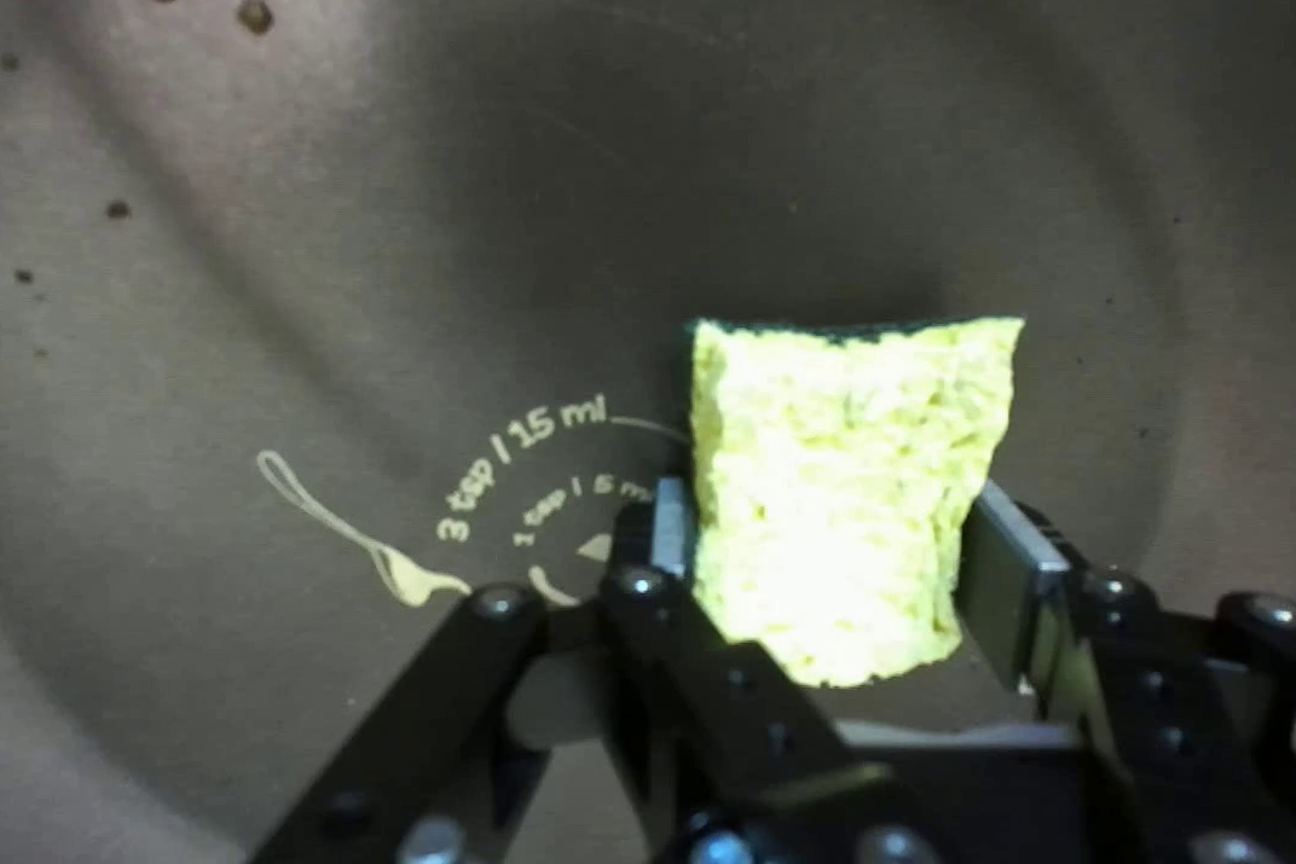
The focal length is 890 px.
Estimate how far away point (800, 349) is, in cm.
13.9
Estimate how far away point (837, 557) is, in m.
0.148
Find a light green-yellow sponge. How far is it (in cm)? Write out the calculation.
Pixel: (848, 424)
Endpoints: (699, 504), (971, 501)
Span in pixels = √((971 − 699)² + (504 − 501)²) = 272 px
True span ≈ 4.6 cm
Distance = focal length × true span / span in pixels = 890 × 4.6 / 272 = 15.1 cm
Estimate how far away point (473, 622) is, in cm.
11.4
